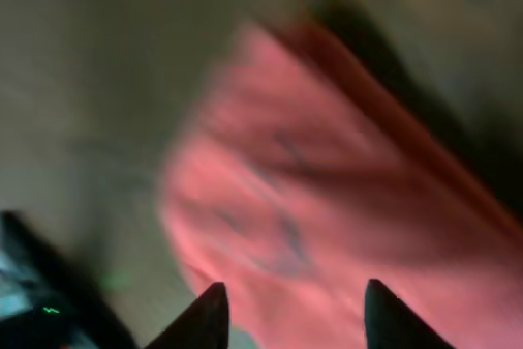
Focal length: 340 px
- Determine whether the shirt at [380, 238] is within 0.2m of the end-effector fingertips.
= yes
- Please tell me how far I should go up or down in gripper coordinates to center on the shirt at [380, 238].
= down 0.039m
